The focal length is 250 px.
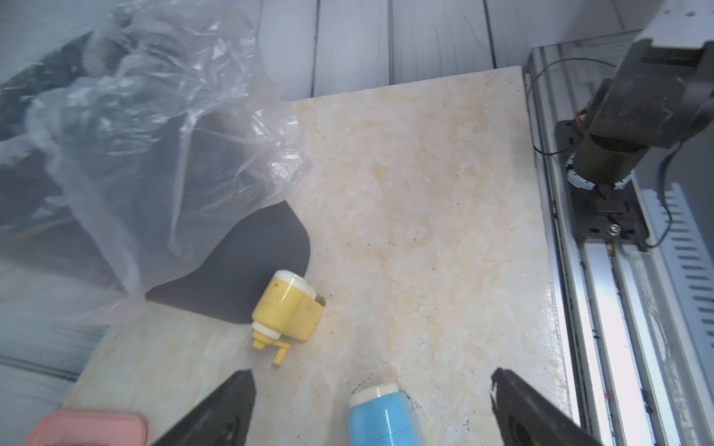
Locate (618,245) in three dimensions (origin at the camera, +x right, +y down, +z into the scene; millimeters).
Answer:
(305, 9, 301)

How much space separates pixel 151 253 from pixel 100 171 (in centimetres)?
5.3

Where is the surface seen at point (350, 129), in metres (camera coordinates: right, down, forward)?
(-0.032, -0.212, 0.528)

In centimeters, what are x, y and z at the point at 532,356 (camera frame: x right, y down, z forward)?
(18.0, 12.2, 27.1)

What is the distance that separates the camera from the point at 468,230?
35.7 centimetres

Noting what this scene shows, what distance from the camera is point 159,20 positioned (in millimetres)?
171

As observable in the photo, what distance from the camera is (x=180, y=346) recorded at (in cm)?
38.0

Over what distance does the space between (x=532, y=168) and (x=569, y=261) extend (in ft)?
0.481

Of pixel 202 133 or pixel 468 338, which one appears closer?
pixel 202 133

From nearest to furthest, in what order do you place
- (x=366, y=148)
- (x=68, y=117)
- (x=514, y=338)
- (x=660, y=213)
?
(x=68, y=117) → (x=514, y=338) → (x=660, y=213) → (x=366, y=148)

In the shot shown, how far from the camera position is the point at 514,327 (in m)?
0.289

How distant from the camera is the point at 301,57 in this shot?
608 millimetres

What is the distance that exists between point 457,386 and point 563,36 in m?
0.618

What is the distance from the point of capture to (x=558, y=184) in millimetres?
353

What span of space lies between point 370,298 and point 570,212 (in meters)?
0.285

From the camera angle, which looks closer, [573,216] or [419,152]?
[573,216]

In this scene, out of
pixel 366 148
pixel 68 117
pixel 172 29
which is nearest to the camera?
pixel 68 117

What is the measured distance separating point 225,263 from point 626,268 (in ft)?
1.455

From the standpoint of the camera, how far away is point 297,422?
29.4 cm

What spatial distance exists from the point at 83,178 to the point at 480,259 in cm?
36.8

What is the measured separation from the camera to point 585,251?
1.013ft

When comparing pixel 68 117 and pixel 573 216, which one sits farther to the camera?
pixel 573 216

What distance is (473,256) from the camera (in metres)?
0.338
